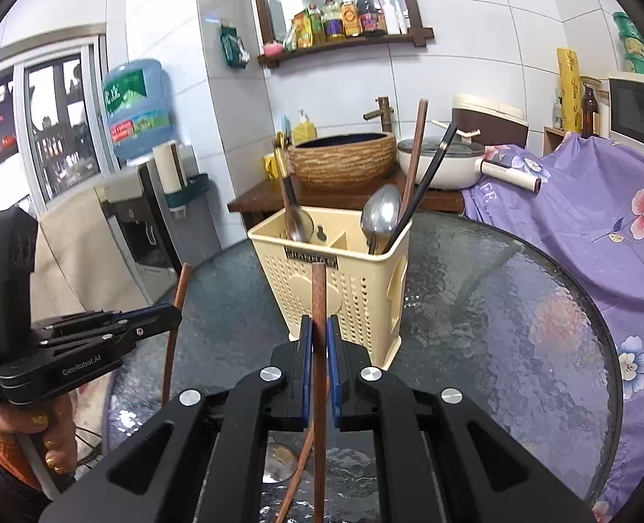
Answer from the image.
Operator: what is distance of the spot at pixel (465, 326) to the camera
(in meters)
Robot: approximately 0.296 metres
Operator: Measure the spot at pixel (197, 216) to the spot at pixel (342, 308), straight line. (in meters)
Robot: approximately 0.937 metres
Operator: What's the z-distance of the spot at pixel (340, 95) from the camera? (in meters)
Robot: approximately 0.986 metres
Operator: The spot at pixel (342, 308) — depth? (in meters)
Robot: approximately 0.234 metres
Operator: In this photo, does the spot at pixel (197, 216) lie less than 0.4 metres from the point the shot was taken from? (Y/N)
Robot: N
